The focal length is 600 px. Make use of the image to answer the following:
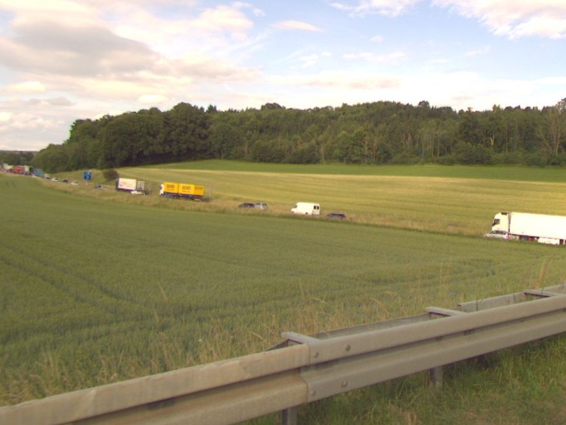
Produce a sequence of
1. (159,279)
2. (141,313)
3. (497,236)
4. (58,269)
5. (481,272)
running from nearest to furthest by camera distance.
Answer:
(141,313), (159,279), (58,269), (481,272), (497,236)

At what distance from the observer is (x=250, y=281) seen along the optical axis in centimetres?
3634

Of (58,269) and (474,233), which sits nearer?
(58,269)

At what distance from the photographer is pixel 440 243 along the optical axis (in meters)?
65.0

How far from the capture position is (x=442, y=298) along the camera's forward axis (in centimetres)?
3395

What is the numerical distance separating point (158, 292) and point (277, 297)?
20.5ft

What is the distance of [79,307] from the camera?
89.9 feet

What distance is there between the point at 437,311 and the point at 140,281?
1644 centimetres

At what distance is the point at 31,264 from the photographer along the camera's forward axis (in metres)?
38.3

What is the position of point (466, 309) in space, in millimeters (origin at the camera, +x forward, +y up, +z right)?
(30500, -4846, 9554)

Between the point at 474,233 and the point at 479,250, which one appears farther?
the point at 474,233

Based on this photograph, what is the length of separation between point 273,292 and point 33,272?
14.5m

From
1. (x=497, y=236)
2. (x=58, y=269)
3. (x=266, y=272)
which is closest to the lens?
(x=58, y=269)

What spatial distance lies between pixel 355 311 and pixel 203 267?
16.2 metres

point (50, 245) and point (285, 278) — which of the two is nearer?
point (285, 278)

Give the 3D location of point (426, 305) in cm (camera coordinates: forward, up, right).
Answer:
(3056, -465, 742)

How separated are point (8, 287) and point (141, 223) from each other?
45577 mm

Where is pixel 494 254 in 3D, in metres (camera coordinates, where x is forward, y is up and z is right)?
(57.22, -3.99, 20.74)

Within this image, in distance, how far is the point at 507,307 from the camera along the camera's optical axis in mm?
32200

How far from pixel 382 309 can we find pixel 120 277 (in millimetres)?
15421

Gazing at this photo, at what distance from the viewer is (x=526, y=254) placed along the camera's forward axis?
5740 cm

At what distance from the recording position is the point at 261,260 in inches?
1875

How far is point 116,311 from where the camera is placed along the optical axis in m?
27.8
